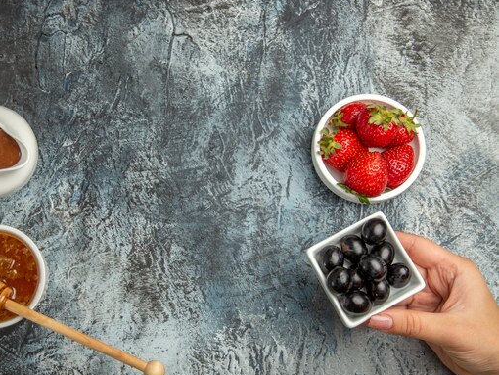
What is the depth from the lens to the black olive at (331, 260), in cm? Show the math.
Opposite edges: (330, 245), (330, 271)
Physical size parallel to the image plane ≈ 1.9 cm
Apparent size = 271 - 245 = 26 px
Focal length ≈ 860 px
Distance = focal length * physical size / apparent size = 860 * 1.9 / 26 = 62.8 cm
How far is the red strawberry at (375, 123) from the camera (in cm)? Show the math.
Opposite edges: (355, 122), (399, 122)
Physical size parallel to the image plane ≈ 3.3 cm
Apparent size = 399 - 355 = 44 px
Distance = focal length * physical size / apparent size = 860 * 3.3 / 44 = 64.5 cm
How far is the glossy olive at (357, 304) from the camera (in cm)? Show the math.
Opposite edges: (340, 302), (371, 302)
Physical size parallel to the image plane ≈ 2.2 cm
Apparent size = 371 - 340 = 31 px
Distance = focal length * physical size / apparent size = 860 * 2.2 / 31 = 61.0 cm
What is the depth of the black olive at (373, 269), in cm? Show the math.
Opposite edges: (358, 267), (387, 267)
Physical size parallel to the image plane ≈ 2.0 cm
Apparent size = 387 - 358 = 29 px
Distance = focal length * physical size / apparent size = 860 * 2.0 / 29 = 59.3 cm
